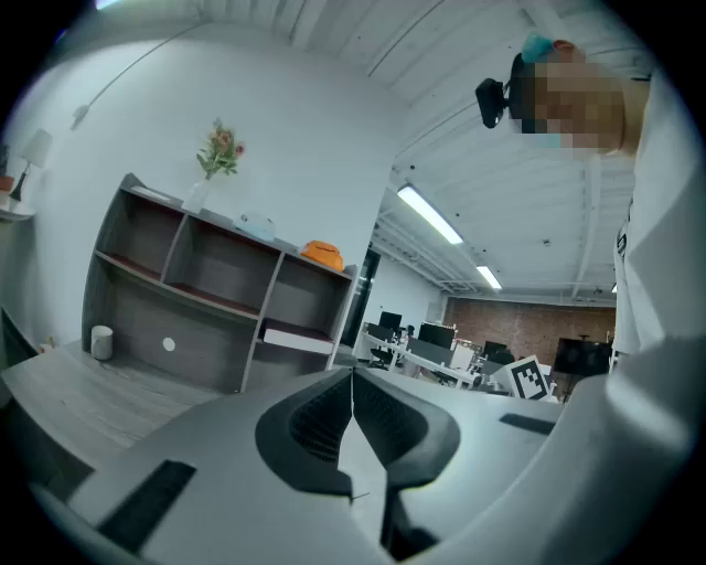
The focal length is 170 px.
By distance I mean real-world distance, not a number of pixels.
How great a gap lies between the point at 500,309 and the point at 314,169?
5075 mm

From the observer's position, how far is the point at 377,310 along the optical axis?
12.323ft

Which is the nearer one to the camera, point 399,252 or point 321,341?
point 321,341

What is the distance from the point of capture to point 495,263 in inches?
112.06

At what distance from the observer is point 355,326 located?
12.141 feet

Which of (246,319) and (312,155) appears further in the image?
(312,155)

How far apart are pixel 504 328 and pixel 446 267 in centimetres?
226.7

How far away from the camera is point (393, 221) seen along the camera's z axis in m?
2.776

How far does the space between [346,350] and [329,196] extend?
11.241 feet

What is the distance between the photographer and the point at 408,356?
2.303 m

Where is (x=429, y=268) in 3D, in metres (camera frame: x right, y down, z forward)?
(1.922, -0.331, 3.953)

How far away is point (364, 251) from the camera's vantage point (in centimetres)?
77.6

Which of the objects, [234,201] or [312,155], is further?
[312,155]

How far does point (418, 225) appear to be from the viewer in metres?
2.663

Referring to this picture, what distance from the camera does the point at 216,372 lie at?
46.6 centimetres

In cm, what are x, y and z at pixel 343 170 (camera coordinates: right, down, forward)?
(-4.6, -54.6, 72.5)

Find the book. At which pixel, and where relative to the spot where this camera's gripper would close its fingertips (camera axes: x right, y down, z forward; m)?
[296,339], offset (-0.181, 0.122, 0.367)

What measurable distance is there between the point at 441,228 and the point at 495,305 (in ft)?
11.068
